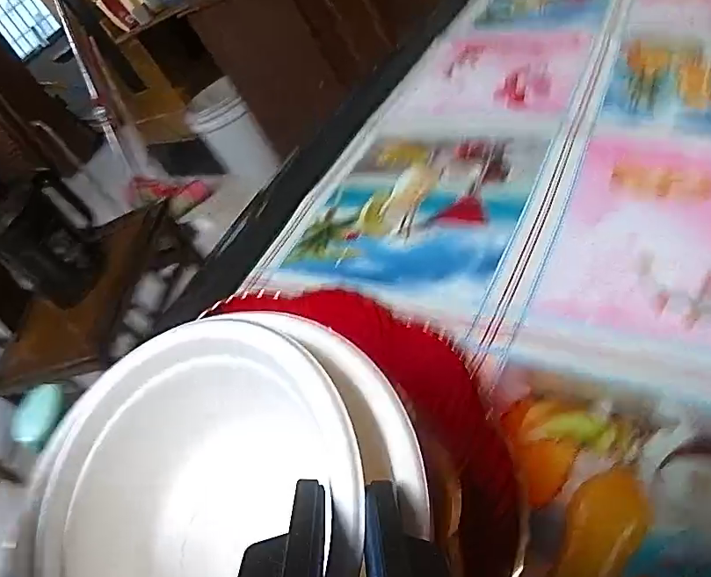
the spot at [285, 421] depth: 6.2 in
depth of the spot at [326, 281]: 10.8 in
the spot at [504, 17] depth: 16.7 in
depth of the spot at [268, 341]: 5.5 in
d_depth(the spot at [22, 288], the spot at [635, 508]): 36.3 in
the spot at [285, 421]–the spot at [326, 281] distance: 4.8 in
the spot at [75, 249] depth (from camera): 37.4 in
